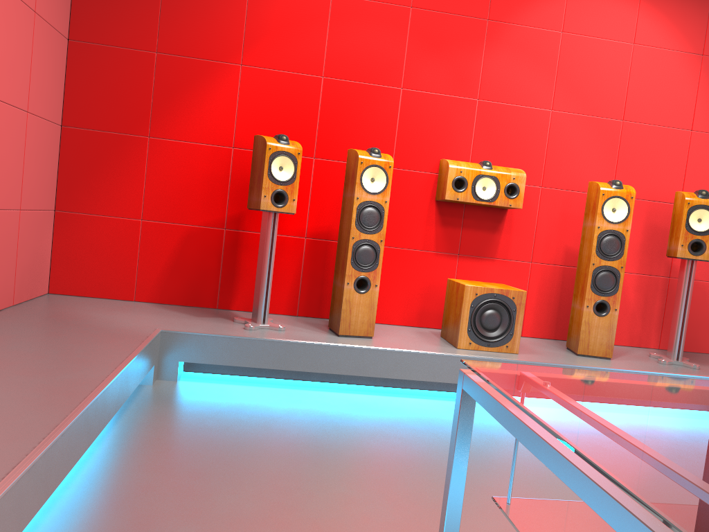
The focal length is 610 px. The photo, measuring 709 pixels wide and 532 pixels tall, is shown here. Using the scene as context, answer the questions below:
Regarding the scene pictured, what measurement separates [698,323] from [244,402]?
128 inches

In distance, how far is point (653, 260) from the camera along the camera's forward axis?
418cm

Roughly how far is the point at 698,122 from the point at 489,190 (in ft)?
5.31

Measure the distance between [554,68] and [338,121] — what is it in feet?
4.77

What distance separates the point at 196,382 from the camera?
3.08 metres

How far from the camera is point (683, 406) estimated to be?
2.63 feet

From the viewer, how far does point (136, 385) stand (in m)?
2.55

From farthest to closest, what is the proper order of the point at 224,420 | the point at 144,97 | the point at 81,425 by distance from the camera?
the point at 144,97 > the point at 224,420 > the point at 81,425

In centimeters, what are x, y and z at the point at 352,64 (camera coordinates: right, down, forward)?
(-2, -125, 381)

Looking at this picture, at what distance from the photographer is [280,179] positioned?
3.27 metres

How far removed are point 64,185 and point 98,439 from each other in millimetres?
1975

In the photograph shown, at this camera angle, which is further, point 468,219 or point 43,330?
point 468,219

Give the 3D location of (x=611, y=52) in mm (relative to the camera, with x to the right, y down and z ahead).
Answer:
(1682, -1392, 4015)

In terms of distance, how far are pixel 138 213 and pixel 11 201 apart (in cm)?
78

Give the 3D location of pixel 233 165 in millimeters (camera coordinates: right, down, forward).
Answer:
(-741, -614, 3766)

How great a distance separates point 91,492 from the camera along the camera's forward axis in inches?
71.6

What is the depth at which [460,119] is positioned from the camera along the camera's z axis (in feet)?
12.9

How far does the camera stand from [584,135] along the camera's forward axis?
13.2ft

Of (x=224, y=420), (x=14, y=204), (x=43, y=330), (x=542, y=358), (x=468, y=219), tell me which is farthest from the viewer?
(x=468, y=219)

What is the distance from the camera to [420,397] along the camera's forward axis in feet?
10.7

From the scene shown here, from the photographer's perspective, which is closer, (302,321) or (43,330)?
(43,330)

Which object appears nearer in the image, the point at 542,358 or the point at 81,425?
the point at 81,425

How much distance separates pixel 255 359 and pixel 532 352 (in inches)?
62.9
